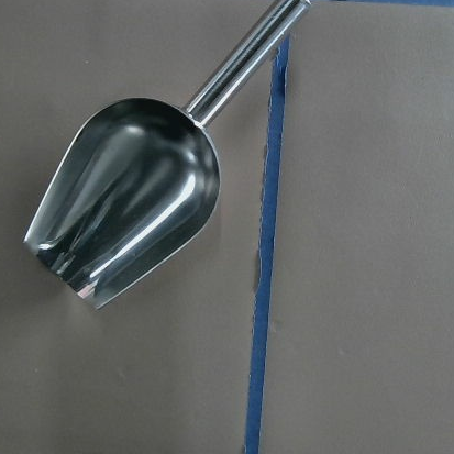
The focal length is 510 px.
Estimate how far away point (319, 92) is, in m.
0.357
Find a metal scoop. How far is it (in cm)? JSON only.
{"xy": [132, 192], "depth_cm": 33.3}
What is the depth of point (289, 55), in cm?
35.8
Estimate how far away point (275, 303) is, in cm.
36.2
